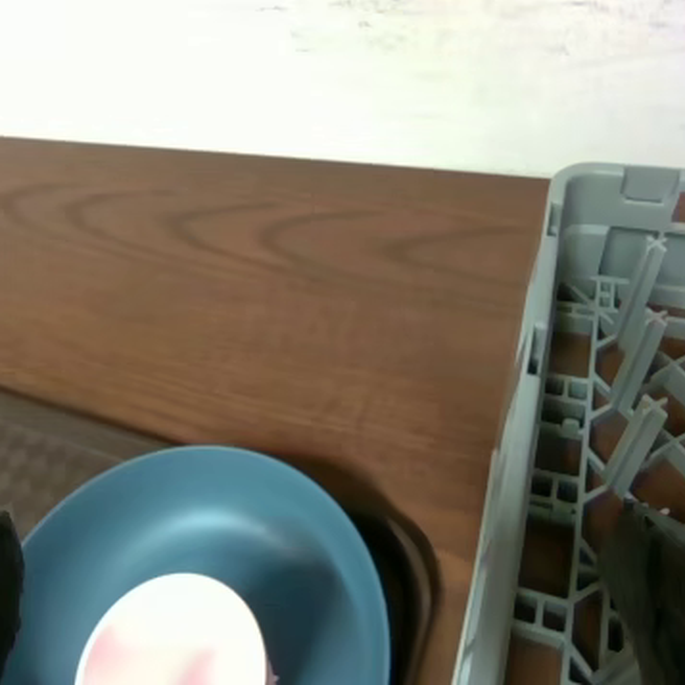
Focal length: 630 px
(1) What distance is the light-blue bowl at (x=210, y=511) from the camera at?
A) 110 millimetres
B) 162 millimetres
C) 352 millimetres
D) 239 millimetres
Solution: C
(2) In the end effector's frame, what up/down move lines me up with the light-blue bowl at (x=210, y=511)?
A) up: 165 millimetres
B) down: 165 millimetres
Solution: B
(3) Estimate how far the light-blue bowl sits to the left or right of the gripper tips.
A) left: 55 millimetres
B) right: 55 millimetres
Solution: A
